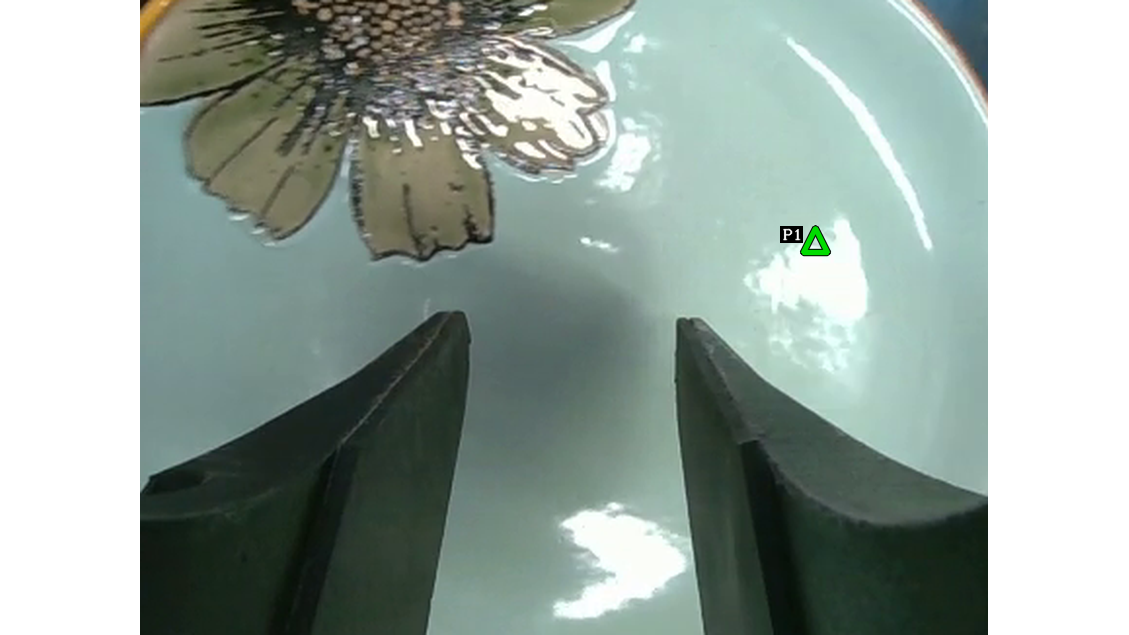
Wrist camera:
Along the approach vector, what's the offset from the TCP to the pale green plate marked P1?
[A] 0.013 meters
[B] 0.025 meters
[B]
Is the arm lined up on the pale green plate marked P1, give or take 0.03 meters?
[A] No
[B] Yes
[A]
